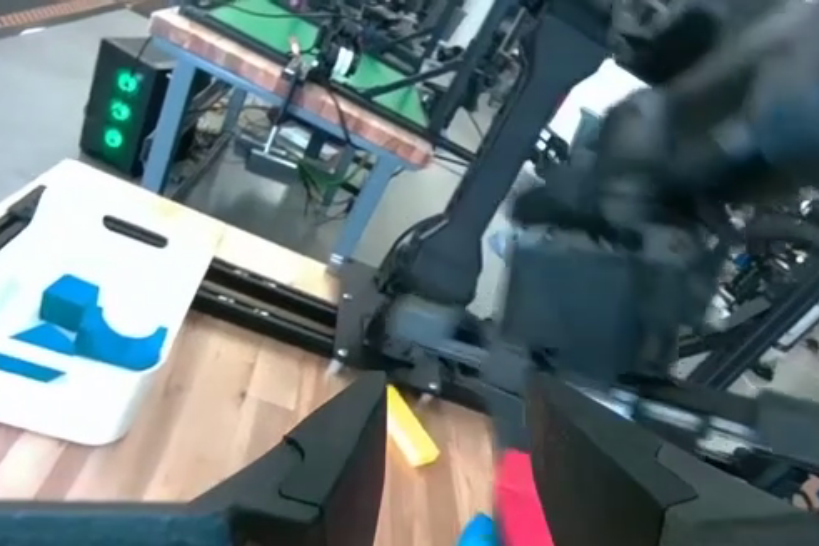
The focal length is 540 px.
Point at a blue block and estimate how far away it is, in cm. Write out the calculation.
Location: (69, 298)
Edge pixels: (60, 324), (77, 279)
Size in pixels = √((77 - 60)² + (324 - 279)²) = 48 px
True size ≈ 3.9 cm
Distance = focal length · true size / size in pixels = 540 · 3.9 / 48 = 43.9 cm
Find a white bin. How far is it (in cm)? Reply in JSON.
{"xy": [75, 408], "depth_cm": 34.9}
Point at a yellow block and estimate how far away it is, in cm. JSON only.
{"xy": [409, 436], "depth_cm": 52.0}
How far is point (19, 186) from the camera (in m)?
1.776
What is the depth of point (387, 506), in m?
0.458
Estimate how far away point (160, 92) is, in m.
1.946
